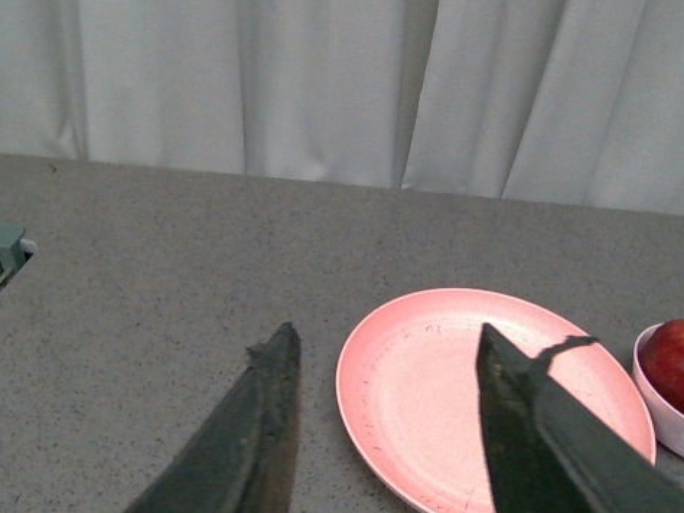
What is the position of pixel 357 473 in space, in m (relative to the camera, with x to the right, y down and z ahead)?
(0.010, 0.148, 0.397)

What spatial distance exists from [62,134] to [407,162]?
18.01 inches

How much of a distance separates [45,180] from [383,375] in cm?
50.8

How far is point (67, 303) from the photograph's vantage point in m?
0.53

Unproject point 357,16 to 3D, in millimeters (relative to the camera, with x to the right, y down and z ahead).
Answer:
(16, -260, 613)

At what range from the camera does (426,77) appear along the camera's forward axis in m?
0.63

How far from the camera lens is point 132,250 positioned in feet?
1.96

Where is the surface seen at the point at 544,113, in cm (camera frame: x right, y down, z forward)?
(22.9, -16.2, 64.9)

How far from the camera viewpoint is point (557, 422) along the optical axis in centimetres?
7.5

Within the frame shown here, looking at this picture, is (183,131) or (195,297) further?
(183,131)

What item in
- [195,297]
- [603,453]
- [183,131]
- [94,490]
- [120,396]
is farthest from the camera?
[183,131]

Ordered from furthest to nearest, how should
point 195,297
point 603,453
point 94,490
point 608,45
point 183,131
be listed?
1. point 183,131
2. point 608,45
3. point 195,297
4. point 94,490
5. point 603,453

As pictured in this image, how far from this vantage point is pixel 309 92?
67.9 centimetres

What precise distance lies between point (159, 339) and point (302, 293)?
0.14 metres

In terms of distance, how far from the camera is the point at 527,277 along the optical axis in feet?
1.97

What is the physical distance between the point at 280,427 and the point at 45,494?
0.37 meters

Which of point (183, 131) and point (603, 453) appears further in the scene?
point (183, 131)

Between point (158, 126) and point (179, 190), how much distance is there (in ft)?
0.30

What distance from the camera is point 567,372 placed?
47.7 cm

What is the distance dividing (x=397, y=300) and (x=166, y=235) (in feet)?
0.90

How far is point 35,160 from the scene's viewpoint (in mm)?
746

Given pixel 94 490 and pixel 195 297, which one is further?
pixel 195 297

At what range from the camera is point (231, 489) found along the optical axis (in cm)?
6.5
